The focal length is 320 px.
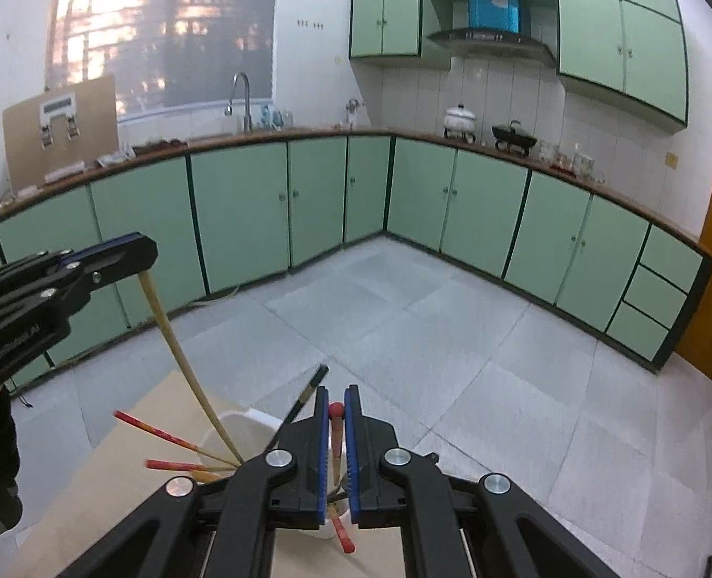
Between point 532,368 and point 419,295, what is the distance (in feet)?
2.362

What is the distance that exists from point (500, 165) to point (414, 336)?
43.11 inches

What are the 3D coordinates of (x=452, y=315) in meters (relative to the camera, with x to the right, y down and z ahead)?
(0.491, 0.129, 1.588)

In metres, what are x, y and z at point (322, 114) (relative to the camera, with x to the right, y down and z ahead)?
(-0.229, -1.316, 2.157)

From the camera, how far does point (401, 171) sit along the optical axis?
209.8 centimetres

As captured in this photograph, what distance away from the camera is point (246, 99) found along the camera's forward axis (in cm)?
155.6

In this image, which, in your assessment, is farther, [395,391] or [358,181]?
[358,181]

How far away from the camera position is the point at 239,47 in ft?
4.793

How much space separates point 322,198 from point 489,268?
43.32 inches

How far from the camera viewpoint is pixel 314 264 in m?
1.934

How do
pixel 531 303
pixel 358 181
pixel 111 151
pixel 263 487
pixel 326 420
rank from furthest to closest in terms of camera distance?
pixel 358 181
pixel 531 303
pixel 111 151
pixel 326 420
pixel 263 487

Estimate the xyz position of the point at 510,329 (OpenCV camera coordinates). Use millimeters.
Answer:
(799, 195, 1517)

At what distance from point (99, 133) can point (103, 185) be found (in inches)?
12.04

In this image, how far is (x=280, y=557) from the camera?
253mm

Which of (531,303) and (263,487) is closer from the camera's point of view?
(263,487)

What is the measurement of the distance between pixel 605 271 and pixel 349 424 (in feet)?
6.106

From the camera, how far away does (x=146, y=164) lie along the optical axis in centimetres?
99.9

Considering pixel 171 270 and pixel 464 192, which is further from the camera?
pixel 464 192

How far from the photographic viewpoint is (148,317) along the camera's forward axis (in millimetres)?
1266

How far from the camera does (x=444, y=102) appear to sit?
217.2 cm

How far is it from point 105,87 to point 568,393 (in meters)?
2.402

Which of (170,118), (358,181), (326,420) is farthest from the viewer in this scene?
(358,181)

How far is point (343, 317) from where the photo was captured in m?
1.502
